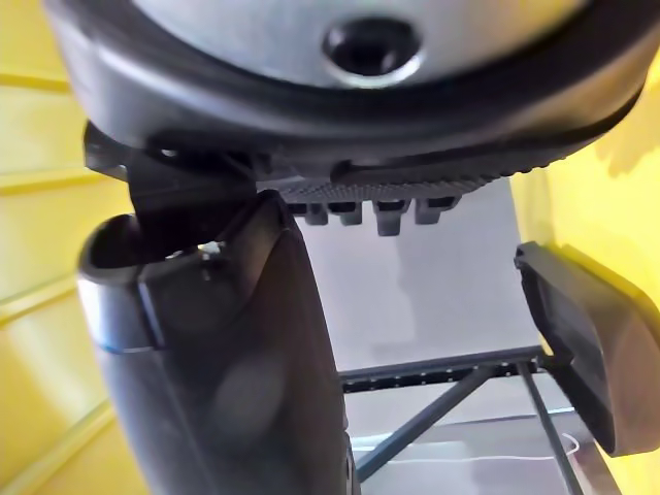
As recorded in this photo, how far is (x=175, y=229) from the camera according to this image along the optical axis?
0.215 ft

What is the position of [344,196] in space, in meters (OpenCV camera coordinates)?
(0.003, -0.017, 0.093)

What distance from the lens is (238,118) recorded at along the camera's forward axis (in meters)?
0.06

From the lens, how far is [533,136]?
0.208ft

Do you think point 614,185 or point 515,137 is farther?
point 614,185

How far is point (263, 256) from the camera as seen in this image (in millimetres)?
65

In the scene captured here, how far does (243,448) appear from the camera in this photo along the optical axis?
62 millimetres

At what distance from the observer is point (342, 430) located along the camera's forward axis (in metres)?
0.09

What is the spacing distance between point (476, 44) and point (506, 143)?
2.2cm

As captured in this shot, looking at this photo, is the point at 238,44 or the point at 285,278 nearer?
the point at 238,44

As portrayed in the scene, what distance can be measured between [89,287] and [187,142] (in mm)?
32

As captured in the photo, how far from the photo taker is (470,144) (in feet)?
0.21

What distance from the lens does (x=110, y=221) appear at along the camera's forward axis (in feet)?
0.21

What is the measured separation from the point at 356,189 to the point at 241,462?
6.8cm

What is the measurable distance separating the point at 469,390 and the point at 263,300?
2.295 ft

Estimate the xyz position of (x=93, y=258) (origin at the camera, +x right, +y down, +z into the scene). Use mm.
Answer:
(-45, 1, 58)

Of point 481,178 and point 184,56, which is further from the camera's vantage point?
point 481,178

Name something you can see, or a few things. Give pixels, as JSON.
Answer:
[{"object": "housing", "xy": [584, 339]}]
